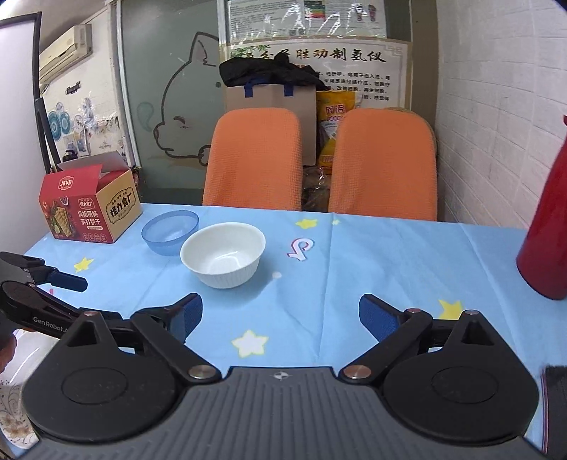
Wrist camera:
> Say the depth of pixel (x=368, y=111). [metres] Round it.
0.80m.
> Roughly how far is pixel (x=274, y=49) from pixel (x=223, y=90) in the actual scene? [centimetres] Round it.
37cm.
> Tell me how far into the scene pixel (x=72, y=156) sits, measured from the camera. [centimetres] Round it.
177cm.
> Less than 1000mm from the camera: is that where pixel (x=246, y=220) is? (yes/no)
Yes.
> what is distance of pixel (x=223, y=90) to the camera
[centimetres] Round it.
129cm.
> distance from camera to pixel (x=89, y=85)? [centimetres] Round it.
139cm.
